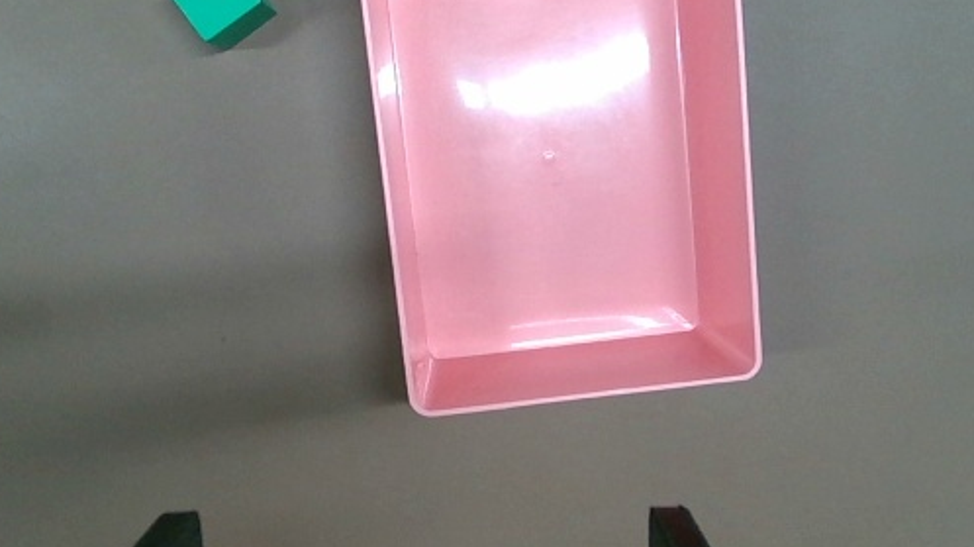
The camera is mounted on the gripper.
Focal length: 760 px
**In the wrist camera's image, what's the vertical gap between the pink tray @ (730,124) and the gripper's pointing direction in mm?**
up by 100

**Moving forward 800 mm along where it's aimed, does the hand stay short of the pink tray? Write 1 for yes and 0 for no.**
0

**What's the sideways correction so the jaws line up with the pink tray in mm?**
right by 186

